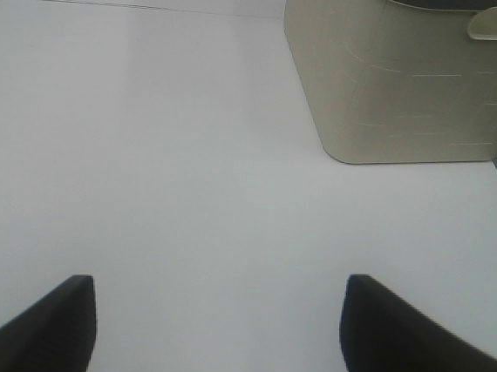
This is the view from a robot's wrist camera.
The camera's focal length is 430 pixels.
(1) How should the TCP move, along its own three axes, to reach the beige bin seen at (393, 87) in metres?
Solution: 0.162 metres right, then 0.021 metres up, then 0.295 metres forward
